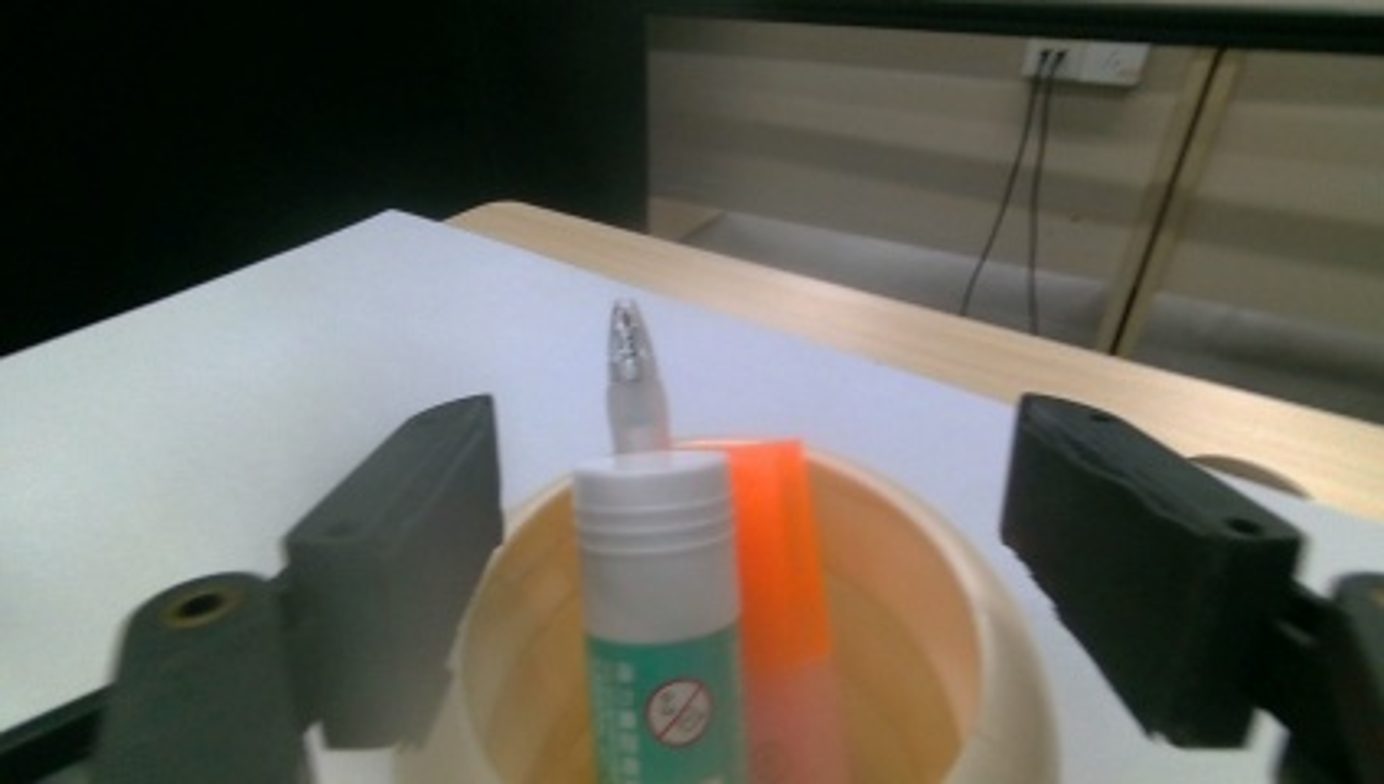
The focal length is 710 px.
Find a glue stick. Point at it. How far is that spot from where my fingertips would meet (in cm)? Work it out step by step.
Where the fingertips would meet: at (746, 445), depth ≈ 11.2 cm
Glue stick: at (654, 530), depth ≈ 10.3 cm
Forward = object depth - fingertip depth = 10.3 - 11.2 = -0.9 cm
Right of the fingertips ≈ -1.4 cm
Down from the fingertips ≈ 1.2 cm
Straight-line distance = √(forward² + right² + down²) = √((-0.9)² + (-1.4)² + 1.2²) = 2.1 cm
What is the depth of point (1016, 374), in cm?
36.3
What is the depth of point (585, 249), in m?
0.511
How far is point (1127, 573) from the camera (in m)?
0.072
